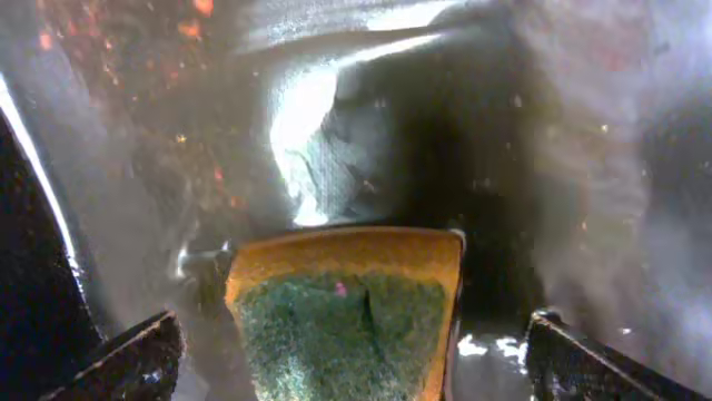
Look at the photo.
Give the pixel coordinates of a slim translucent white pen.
I can't spot any slim translucent white pen.
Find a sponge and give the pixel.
<346, 292>
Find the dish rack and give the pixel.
I don't see the dish rack anywhere in the frame.
